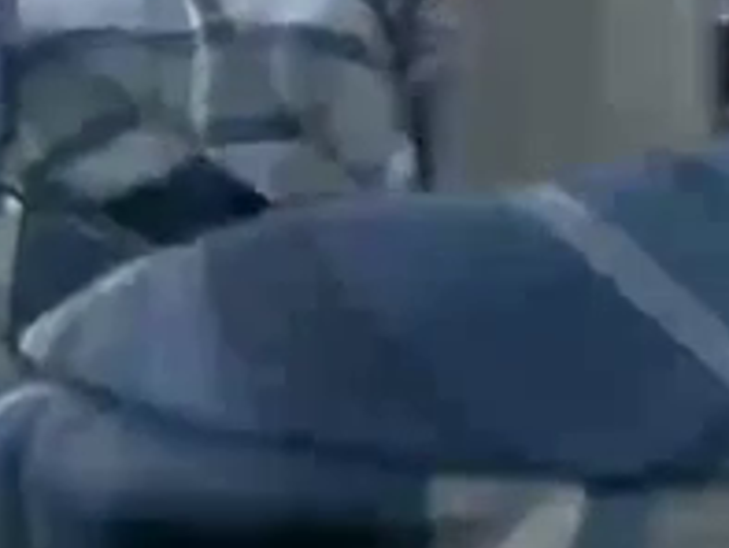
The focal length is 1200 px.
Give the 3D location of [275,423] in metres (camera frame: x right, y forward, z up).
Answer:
(-0.005, 0.065, -0.008)

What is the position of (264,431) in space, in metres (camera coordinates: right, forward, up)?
(-0.005, 0.065, -0.008)

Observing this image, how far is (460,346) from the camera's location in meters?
0.06

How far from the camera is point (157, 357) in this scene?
0.07 metres

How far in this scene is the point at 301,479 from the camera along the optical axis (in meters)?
0.06

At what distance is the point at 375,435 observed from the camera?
6.3 centimetres

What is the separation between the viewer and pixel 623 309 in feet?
0.20

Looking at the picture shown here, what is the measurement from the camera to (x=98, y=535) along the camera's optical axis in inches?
2.57

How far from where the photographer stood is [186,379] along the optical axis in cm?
6.7

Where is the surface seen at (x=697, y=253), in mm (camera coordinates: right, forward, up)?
(18, 63, 1)

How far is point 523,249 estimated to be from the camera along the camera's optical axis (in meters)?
0.06

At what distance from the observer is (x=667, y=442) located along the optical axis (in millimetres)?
59
